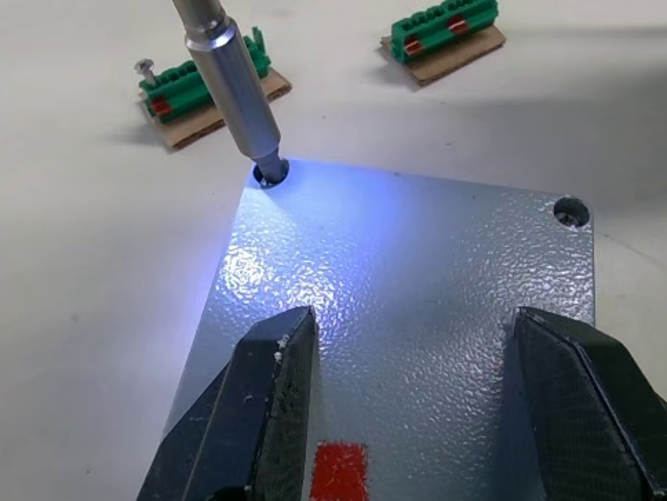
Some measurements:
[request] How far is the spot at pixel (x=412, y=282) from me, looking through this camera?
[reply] 107 millimeters
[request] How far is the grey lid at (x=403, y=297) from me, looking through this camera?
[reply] 106 millimeters
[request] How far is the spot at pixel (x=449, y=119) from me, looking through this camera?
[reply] 205 millimeters
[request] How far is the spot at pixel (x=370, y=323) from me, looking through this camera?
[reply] 103 millimeters
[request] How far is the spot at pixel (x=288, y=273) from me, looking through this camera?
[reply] 110 millimeters
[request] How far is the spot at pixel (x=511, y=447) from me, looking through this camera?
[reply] 90 millimeters
